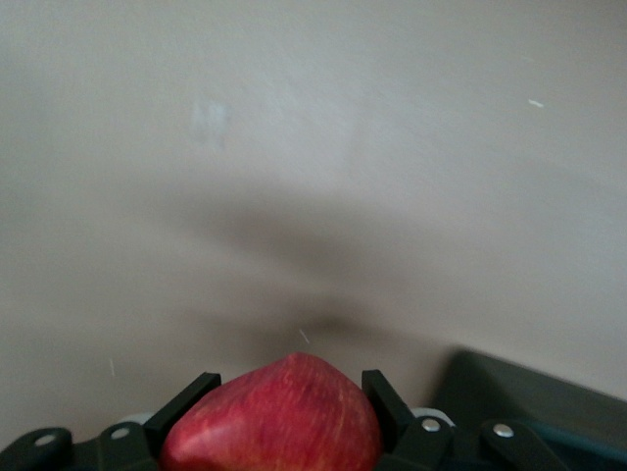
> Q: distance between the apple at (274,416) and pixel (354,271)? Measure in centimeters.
17.3cm.
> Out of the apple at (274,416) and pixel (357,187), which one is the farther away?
Pixel (357,187).
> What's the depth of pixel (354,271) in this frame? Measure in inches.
10.8in.
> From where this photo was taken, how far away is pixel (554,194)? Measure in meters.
0.264m.
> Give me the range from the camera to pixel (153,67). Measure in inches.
9.6in.
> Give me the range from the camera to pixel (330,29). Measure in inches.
9.5in.
